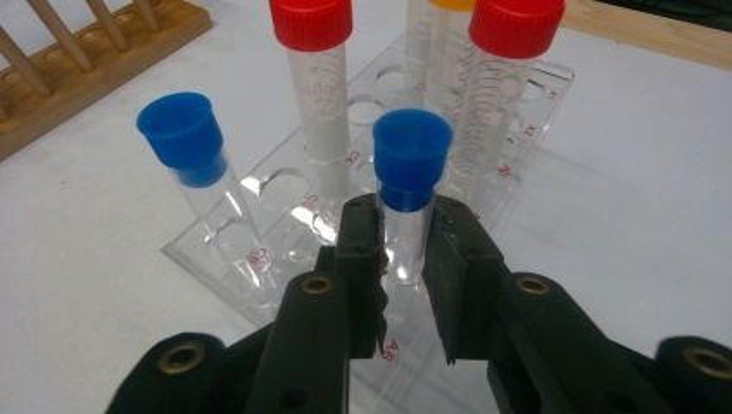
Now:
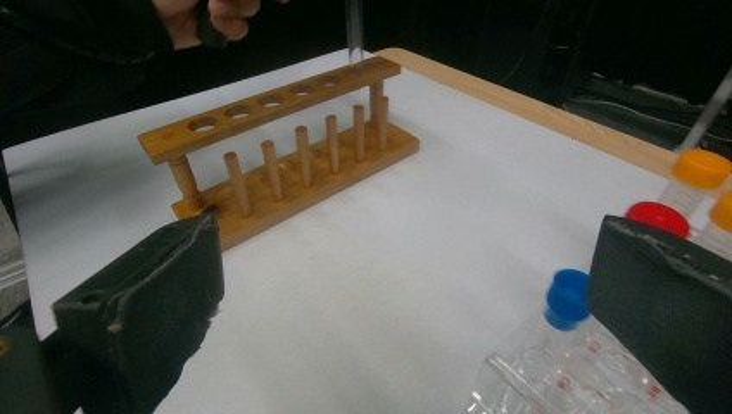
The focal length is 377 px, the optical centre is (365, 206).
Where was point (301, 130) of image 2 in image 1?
out of view
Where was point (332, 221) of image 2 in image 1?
[94, 133]
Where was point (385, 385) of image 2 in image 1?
[148, 310]
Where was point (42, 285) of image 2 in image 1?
out of view
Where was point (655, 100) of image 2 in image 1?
out of view
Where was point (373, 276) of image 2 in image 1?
[143, 187]
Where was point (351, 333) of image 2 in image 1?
[109, 262]
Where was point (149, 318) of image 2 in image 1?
on the gripper
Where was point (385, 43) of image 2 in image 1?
out of view
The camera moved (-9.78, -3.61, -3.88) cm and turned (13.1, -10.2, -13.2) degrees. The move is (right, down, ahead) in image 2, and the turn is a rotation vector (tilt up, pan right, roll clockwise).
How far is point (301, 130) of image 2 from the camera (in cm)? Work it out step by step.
Match in image 1: out of view, so can't triangulate
Depth ≈ 30.1 cm
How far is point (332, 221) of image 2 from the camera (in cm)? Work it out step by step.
Match in image 1: (94, 133)
Lens distortion: small
With the camera's turn undone = (94, 133) rotated by (-13.1, 10.2, 13.2) degrees = (202, 177)
Disparity in x = 202 - 332 = -130 px
Pixels from centre = 202 - 365 = -163 px
Depth = (focal length * move right - pixels from centre * move ahead) / disparity = (377 * (-9.78) - (-163) * (-3.88)) / (-130) = (-3687.06 - 632.44) / (-130) = -4319.5 / (-130) = 33.2 cm
